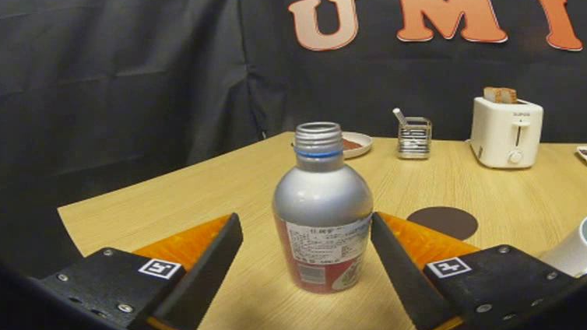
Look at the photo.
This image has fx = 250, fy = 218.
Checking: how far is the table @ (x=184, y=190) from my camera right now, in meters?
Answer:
0.470 m
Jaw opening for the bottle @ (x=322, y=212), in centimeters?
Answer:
6.8 cm
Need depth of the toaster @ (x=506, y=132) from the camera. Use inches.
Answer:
15.2 in
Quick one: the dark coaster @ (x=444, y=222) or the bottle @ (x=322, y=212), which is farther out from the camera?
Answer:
the dark coaster
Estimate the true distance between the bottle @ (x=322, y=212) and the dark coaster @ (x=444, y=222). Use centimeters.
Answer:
23.9 cm
